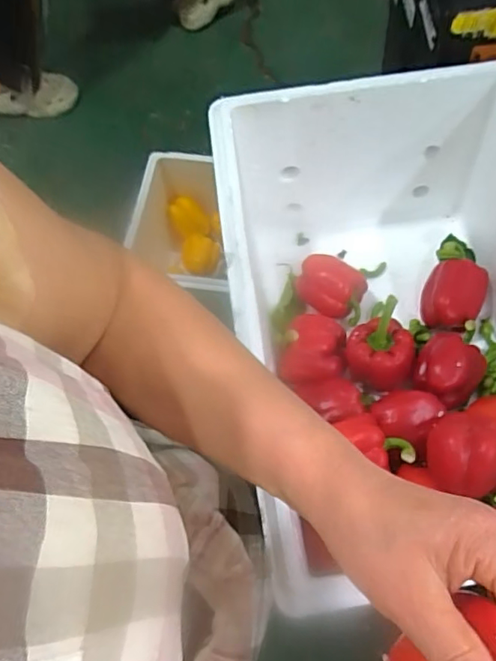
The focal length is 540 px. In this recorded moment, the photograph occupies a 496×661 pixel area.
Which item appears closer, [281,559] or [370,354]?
[281,559]

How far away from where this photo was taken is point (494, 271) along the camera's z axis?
69.3 centimetres

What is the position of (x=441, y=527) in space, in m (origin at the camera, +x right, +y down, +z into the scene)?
(0.087, 0.089, 0.223)

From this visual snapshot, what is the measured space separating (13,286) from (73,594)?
0.108 metres

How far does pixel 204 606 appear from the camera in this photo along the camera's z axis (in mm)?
330

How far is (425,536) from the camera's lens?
224mm

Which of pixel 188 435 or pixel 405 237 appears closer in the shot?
pixel 188 435

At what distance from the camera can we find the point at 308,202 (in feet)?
2.499

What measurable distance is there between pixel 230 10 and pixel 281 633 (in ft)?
5.990

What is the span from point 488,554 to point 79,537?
16.5cm

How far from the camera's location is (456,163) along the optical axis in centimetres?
71.3

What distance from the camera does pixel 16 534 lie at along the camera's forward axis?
0.546 feet

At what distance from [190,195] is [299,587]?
1140 mm

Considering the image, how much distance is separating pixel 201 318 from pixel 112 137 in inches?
66.48

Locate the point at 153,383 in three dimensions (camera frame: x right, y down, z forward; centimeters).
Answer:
(-5.2, 3.3, 32.3)

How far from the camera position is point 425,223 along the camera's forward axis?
781 millimetres

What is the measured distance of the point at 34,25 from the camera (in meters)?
1.488

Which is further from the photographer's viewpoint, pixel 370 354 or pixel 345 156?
pixel 345 156

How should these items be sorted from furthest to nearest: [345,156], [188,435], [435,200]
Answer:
1. [435,200]
2. [345,156]
3. [188,435]

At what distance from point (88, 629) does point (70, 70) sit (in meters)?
1.982

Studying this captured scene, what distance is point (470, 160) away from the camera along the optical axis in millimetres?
707

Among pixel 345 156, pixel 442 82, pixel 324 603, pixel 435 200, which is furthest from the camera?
pixel 435 200

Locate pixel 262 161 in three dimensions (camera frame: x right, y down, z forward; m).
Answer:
(0.024, -0.202, 0.694)
